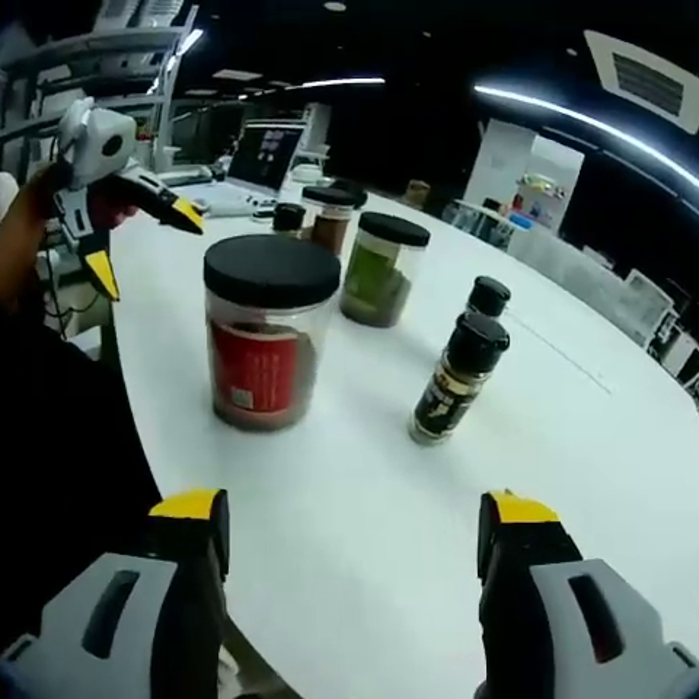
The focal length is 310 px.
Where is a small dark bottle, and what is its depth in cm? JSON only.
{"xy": [478, 342], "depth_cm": 18.0}
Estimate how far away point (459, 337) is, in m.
0.19
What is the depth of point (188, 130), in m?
3.84
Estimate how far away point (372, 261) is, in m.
0.32
